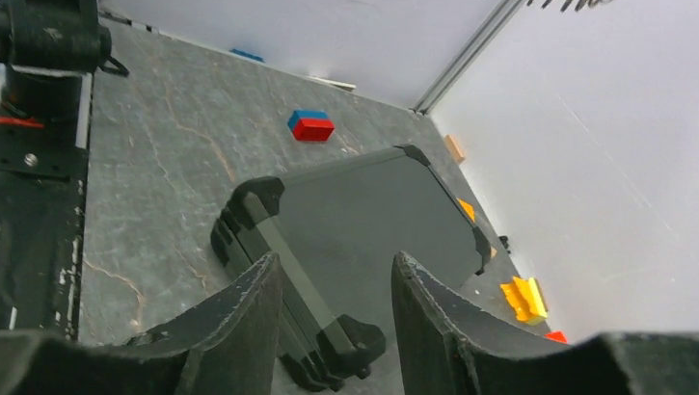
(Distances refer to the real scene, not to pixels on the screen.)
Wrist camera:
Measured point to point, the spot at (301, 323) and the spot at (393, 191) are 22.1 cm apart.
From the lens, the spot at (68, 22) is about 36.7 cm away.
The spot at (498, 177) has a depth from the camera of 88.1 cm.
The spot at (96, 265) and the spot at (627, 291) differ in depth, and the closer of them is the spot at (96, 265).
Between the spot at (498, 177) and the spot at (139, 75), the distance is 68.9 cm.
